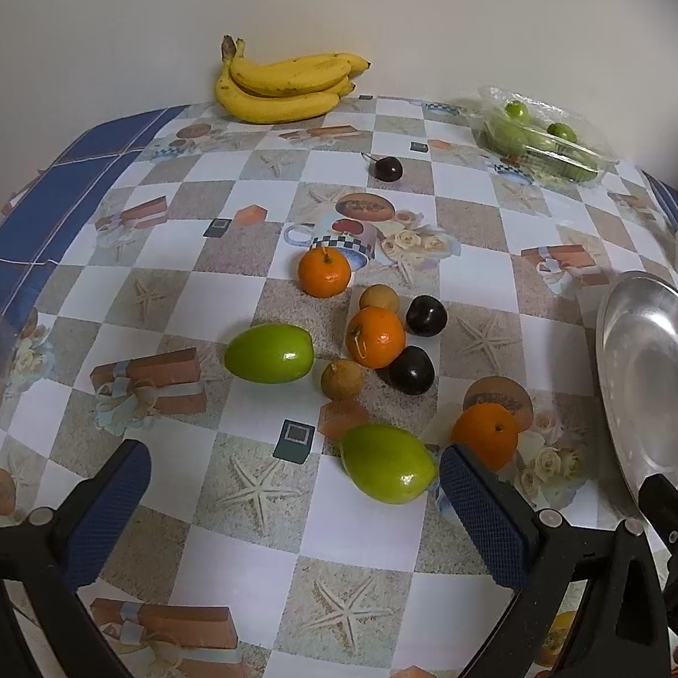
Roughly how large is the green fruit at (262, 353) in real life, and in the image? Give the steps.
Actual size ≈ 5.4 cm
Edge pixels: (225, 353), (313, 353)
Size in the image = 313 − 225 = 88 px
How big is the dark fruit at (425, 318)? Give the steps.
Actual size ≈ 2.6 cm
Edge pixels: (422, 336), (430, 296)
Size in the image = √((430 − 422)² + (336 − 296)²) = 41 px
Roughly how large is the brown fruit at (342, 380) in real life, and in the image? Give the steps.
Actual size ≈ 2.5 cm
Edge pixels: (320, 380), (363, 380)
Size in the image = 363 − 320 = 43 px
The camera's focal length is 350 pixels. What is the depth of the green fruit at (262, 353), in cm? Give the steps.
Distance = focal length × actual size / size in the image = 350 × 5.4 / 88 = 21.5 cm
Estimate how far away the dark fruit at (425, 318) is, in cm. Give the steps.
Distance = focal length × actual size / size in the image = 350 × 2.6 / 41 = 22.2 cm
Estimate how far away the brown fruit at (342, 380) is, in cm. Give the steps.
Distance = focal length × actual size / size in the image = 350 × 2.5 / 43 = 20.3 cm
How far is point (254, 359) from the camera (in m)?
0.202
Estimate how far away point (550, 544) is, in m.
0.052
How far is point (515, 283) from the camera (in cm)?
23.7
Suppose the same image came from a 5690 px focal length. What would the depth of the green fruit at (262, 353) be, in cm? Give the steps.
Distance = focal length × actual size / size in the image = 5690 × 5.4 / 88 = 349.2 cm
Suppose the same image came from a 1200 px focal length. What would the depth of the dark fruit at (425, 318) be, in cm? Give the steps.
Distance = focal length × actual size / size in the image = 1200 × 2.6 / 41 = 76.1 cm
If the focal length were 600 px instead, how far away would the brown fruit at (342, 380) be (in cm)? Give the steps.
Distance = focal length × actual size / size in the image = 600 × 2.5 / 43 = 34.9 cm
